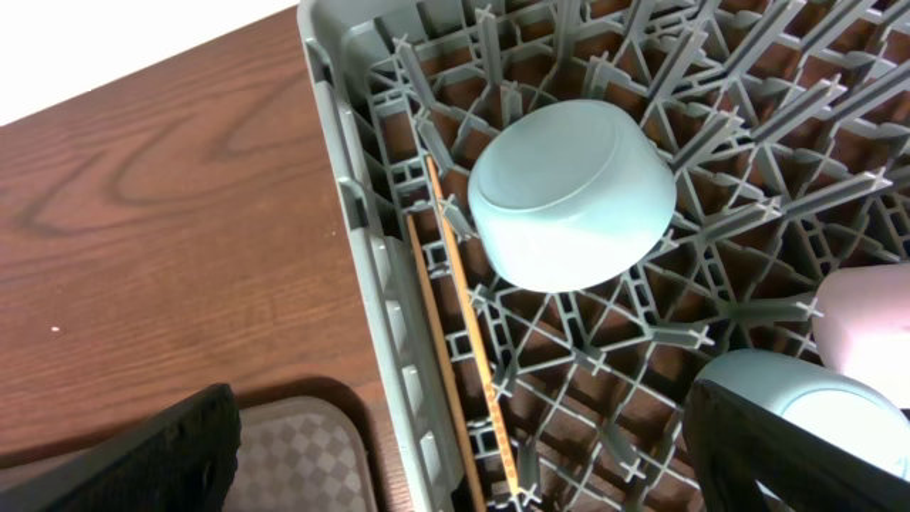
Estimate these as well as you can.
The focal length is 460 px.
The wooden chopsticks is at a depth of 317 mm.
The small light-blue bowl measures 102 mm across.
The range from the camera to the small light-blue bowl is 227 mm.
